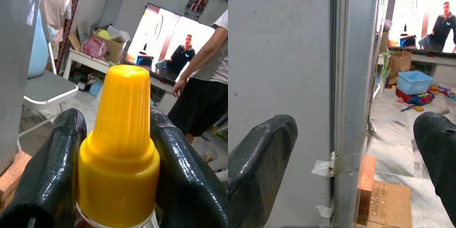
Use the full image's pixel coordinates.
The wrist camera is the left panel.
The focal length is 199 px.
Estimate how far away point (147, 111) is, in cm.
6.4
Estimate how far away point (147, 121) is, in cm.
6.5
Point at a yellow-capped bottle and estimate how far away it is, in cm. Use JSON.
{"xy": [118, 149], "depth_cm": 6.1}
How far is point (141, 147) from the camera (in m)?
0.063
